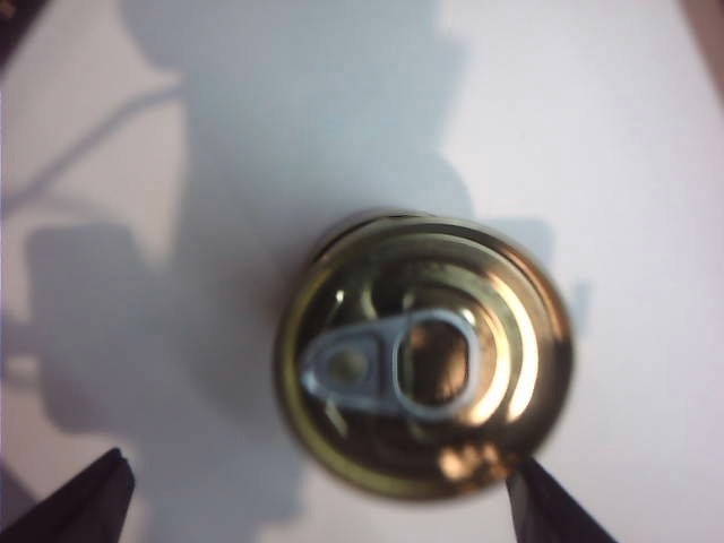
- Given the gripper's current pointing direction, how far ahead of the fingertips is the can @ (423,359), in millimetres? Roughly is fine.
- Approx. 7 mm
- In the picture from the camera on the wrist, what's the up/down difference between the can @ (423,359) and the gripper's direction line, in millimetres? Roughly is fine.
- Up: 21 mm
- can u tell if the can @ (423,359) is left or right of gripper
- Right
